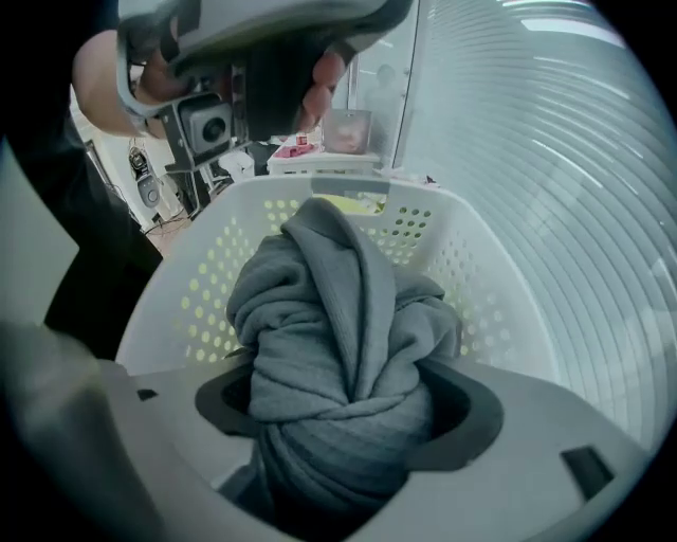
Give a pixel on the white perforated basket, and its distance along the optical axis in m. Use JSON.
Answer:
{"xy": [445, 212], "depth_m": 0.149}

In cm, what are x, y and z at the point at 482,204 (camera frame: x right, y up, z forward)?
(30.9, 14.5, 26.6)

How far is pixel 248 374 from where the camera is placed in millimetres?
66

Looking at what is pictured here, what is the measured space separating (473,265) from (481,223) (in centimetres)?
3.9

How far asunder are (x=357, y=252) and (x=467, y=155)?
0.433 metres

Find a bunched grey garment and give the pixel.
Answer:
[339,350]

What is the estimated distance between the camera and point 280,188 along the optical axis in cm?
14.7

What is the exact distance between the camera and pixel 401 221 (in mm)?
168

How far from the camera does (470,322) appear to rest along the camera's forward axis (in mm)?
121

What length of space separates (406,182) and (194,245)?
0.650ft

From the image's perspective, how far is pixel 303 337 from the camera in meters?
0.078

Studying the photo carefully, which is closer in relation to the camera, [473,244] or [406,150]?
[473,244]

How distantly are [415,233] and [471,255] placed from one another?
6.8 centimetres

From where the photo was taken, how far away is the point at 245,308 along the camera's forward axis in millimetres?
87

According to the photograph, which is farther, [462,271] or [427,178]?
[427,178]

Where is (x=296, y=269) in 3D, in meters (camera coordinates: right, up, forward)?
(-0.026, 0.001, 0.092)

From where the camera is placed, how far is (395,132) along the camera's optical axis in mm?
545

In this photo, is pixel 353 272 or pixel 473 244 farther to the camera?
pixel 473 244

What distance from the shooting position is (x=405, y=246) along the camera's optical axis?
0.192 m
